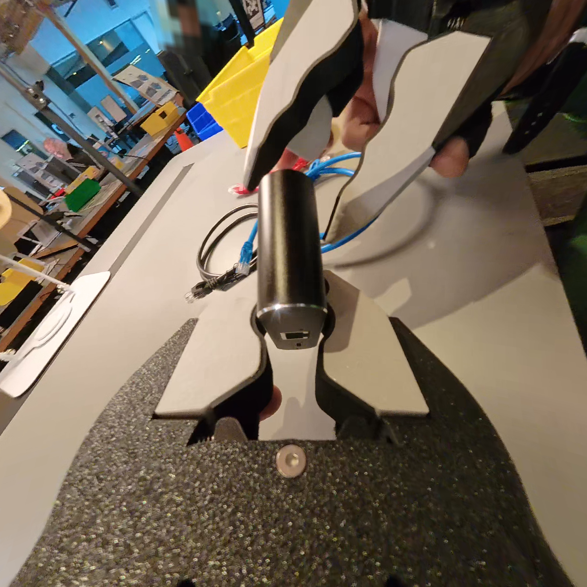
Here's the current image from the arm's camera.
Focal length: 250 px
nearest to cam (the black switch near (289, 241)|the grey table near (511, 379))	The black switch
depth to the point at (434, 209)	19.7 centimeters
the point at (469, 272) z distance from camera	15.8 centimeters
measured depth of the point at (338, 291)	10.8 centimeters
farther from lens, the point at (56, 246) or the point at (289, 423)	The point at (56, 246)
